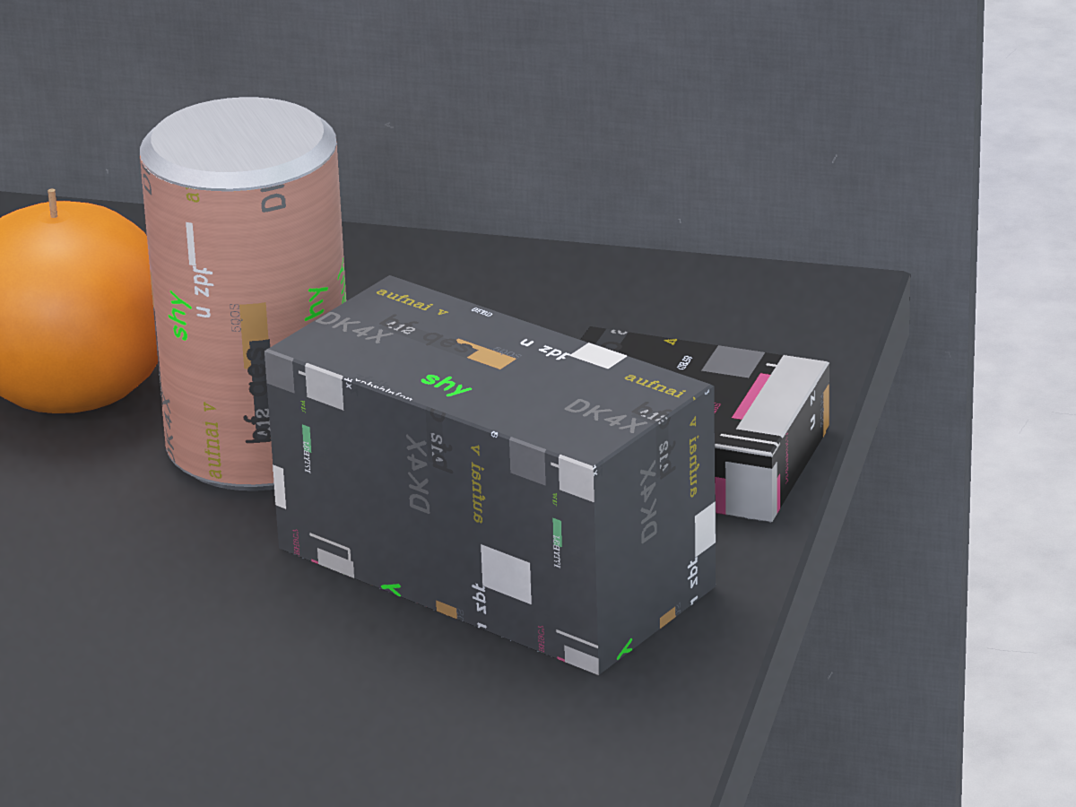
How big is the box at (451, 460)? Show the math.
Actual size ≈ 15.4 cm
Edge pixels: (268, 398), (715, 550)
Size in pixels = √((715 − 268)² + (550 − 398)²) = 472 px
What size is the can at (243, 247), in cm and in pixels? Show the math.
Actual size ≈ 13.4 cm
Edge pixels: (234, 97), (260, 489)
Size in pixels = √((260 − 234)² + (489 − 97)²) = 393 px
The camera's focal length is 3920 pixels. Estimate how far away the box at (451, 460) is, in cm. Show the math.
Depth = focal length × actual size / size in pixels = 3920 × 15.4 / 472 = 127.9 cm
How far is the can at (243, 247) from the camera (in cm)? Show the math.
Depth = focal length × actual size / size in pixels = 3920 × 13.4 / 393 = 133.7 cm
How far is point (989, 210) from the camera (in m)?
3.241
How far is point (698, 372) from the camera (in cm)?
135.5
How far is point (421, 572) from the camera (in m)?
1.273
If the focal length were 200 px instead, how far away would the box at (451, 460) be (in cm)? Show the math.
Depth = focal length × actual size / size in pixels = 200 × 15.4 / 472 = 6.5 cm
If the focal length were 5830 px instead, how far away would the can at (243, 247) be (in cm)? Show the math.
Depth = focal length × actual size / size in pixels = 5830 × 13.4 / 393 = 198.8 cm
